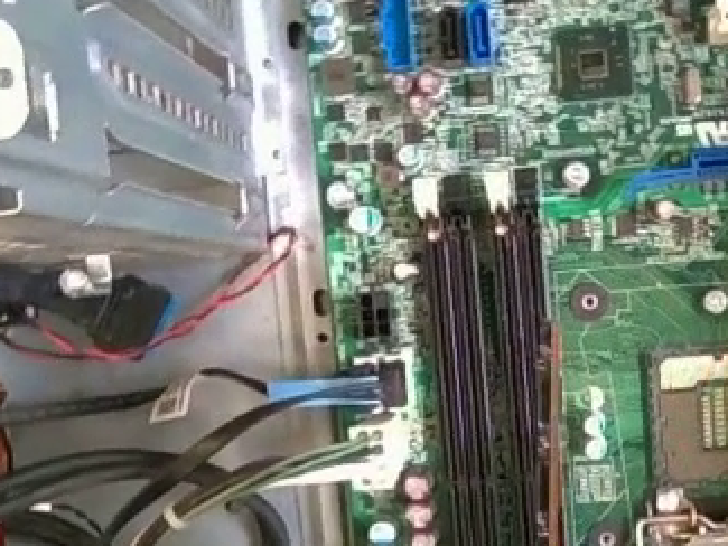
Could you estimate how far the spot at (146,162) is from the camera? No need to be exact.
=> Around 21 cm
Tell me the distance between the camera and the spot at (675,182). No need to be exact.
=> Around 25 cm
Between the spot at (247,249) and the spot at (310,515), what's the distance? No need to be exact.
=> Around 9 cm
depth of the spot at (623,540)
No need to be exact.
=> Around 26 cm
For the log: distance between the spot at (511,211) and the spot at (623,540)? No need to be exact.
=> Around 11 cm
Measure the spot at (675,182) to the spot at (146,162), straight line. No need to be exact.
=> Around 14 cm
